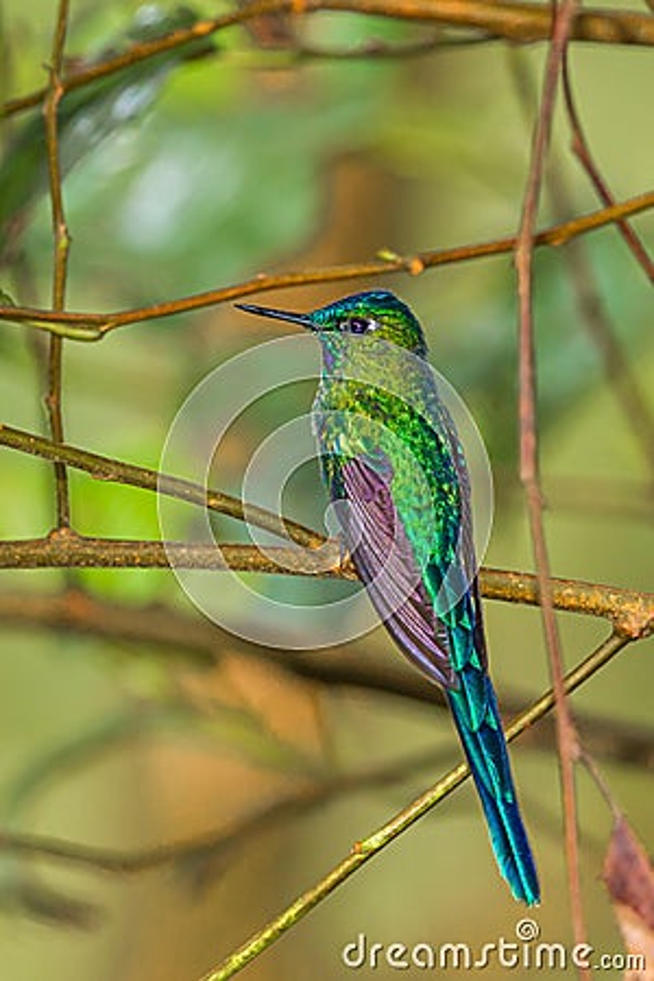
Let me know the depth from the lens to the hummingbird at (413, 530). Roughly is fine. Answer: The depth is 56 centimeters.
